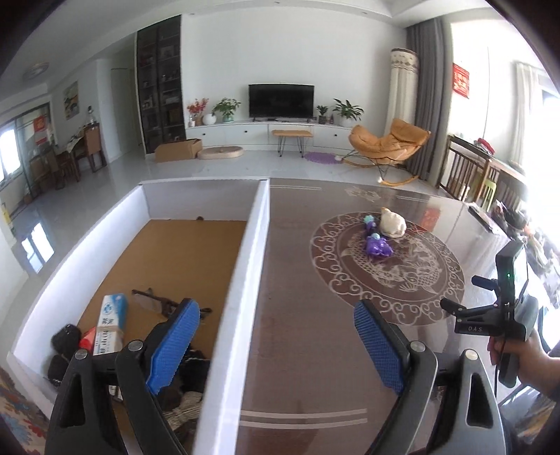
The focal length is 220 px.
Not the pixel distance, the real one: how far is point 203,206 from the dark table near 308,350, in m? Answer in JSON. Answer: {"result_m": 0.37}
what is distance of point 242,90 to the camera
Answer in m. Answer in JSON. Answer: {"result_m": 2.38}
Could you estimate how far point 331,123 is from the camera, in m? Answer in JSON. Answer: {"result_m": 2.56}
